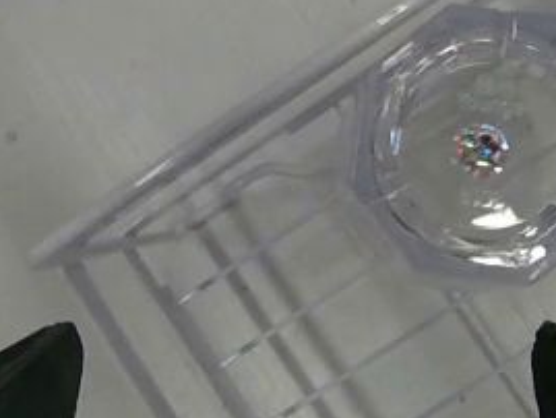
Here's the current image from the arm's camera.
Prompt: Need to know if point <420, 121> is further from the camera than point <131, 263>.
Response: no

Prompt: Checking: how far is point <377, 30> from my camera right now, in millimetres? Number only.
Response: 314

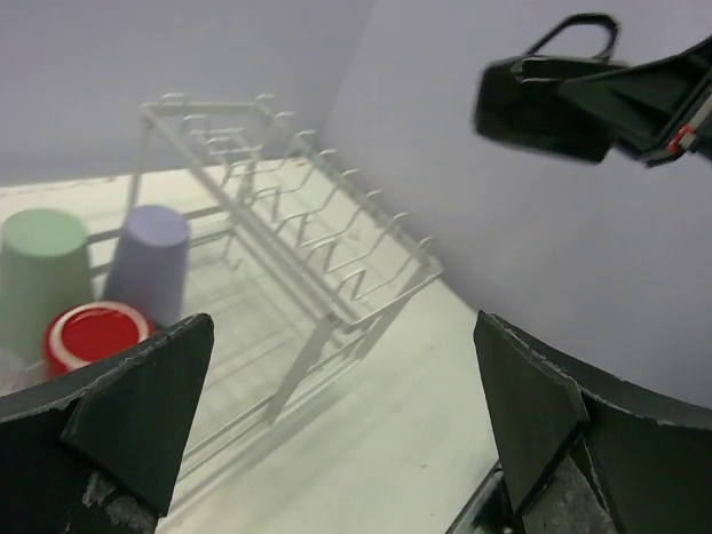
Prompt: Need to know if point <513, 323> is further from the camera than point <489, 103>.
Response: yes

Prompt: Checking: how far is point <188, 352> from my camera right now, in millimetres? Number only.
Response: 128

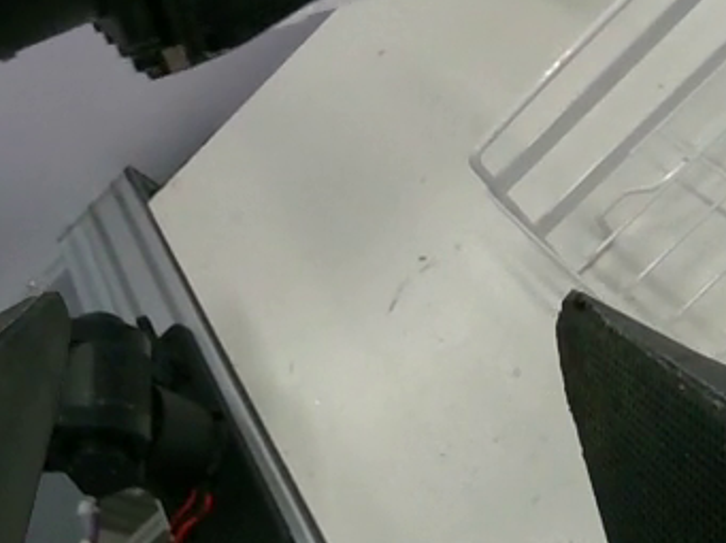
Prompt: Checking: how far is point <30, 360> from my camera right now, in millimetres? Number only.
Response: 129

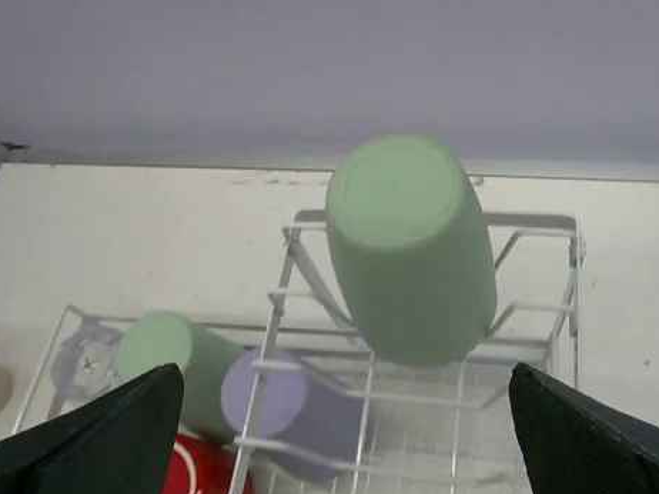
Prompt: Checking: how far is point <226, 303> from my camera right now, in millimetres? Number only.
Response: 595

